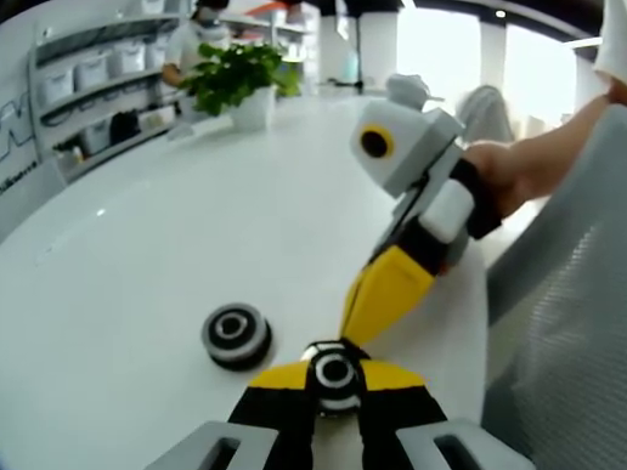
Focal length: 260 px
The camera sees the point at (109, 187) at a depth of 476 millimetres.
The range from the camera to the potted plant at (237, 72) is 588 millimetres.
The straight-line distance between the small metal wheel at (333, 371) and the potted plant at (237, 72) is 735 millimetres.
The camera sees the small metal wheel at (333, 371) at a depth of 117 millimetres.
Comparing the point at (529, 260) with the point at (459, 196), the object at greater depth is the point at (529, 260).
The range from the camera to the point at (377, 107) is 168 millimetres.
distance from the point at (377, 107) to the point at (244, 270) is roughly 168 millimetres
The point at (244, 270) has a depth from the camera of 215 millimetres.
